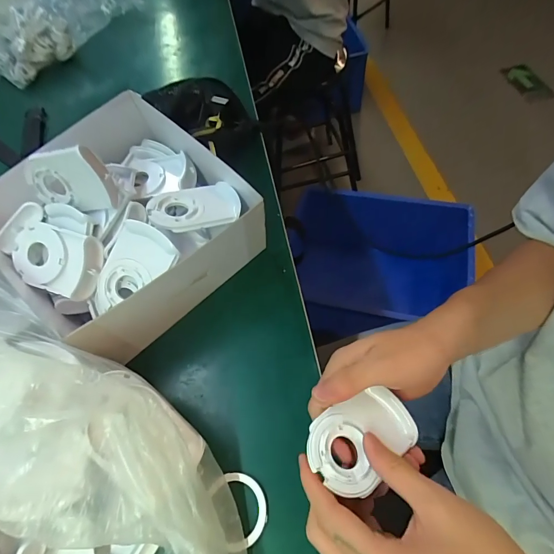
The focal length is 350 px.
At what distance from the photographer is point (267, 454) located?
291 mm

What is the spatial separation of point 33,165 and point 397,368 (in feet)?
1.132

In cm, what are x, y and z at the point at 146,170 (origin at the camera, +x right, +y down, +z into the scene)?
(-13.9, -11.4, 36.9)

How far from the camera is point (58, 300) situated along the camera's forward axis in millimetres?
319

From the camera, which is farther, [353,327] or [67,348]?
[353,327]

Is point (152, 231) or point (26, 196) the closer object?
point (152, 231)

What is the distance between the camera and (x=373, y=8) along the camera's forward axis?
180.2cm

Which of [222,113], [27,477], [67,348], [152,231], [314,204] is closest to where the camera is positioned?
[27,477]

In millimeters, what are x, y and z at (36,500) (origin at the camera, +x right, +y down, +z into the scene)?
(-144, 134, 207)

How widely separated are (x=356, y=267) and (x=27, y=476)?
1.140m

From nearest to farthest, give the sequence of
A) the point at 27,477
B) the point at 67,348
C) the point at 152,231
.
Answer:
the point at 27,477 < the point at 67,348 < the point at 152,231

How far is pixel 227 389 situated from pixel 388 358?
151mm

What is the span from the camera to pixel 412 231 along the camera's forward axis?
3.909 feet

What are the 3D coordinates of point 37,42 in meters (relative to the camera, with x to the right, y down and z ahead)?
(-0.411, -0.402, 0.594)

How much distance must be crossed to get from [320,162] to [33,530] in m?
1.359

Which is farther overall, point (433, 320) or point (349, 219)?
point (349, 219)

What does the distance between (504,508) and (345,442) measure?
234mm

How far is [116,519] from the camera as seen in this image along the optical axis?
220 mm

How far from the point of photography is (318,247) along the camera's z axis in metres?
1.256

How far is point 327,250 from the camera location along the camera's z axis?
125.5cm

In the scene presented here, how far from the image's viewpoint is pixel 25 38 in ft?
1.886

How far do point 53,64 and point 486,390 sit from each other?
2.789 ft

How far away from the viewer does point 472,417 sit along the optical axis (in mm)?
400
